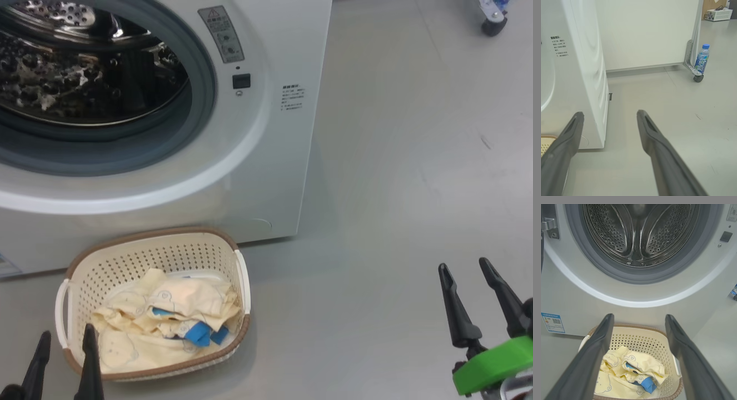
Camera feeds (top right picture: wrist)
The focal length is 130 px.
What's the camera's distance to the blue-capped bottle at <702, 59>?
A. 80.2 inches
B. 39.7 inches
B
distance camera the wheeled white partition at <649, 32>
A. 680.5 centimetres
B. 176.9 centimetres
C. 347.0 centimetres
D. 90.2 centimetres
D
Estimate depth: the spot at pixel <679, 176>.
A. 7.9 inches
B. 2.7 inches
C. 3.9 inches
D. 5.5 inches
B
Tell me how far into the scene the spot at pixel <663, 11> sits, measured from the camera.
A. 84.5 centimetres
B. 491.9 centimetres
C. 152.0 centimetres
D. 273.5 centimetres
A
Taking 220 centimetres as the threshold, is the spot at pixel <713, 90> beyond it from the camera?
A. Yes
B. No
B
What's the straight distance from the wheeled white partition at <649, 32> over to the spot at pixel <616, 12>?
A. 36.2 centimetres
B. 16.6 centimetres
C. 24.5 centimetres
C
